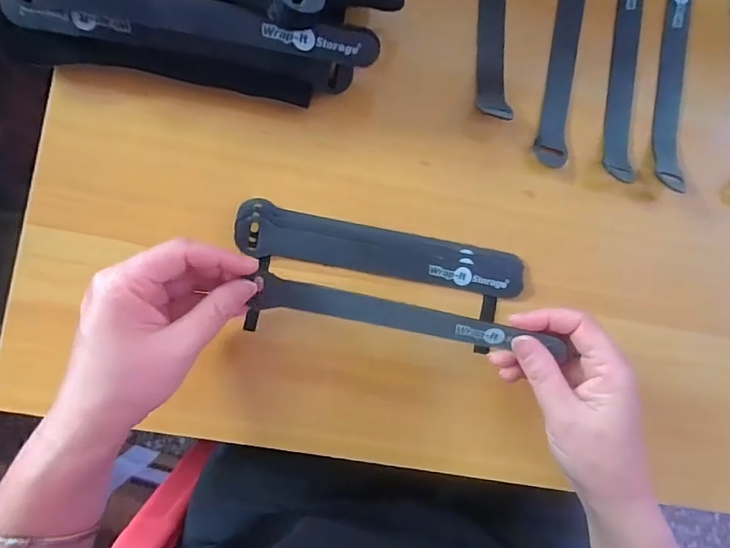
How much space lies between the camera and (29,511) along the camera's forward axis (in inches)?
9.16

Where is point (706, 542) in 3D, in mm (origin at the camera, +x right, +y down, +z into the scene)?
(702, 552, 896)

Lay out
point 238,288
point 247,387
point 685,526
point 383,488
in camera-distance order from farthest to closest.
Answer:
1. point 685,526
2. point 383,488
3. point 247,387
4. point 238,288

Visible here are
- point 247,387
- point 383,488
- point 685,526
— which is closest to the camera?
point 247,387

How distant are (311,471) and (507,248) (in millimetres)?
237

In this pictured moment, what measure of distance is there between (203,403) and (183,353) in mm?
71

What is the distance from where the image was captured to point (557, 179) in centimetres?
33.5

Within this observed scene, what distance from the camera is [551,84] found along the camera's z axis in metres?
0.339

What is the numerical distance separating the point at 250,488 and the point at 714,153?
45.3 cm

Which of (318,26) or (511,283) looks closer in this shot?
(318,26)

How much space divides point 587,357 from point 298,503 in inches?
9.87

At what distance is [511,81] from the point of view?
336 millimetres

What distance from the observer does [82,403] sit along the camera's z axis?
23.0 cm

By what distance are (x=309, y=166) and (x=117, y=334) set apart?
0.173 meters

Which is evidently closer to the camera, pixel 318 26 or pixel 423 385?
pixel 318 26

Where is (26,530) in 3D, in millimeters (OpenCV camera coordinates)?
(-163, 125, 235)

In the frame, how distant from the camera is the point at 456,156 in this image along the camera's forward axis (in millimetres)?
335

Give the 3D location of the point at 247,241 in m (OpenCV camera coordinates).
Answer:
(-0.079, -0.022, 0.319)

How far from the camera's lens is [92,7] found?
0.284 meters

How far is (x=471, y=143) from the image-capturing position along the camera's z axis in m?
0.334

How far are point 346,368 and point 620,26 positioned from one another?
335mm

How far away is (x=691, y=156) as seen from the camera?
1.148 feet

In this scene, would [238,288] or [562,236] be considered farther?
[562,236]
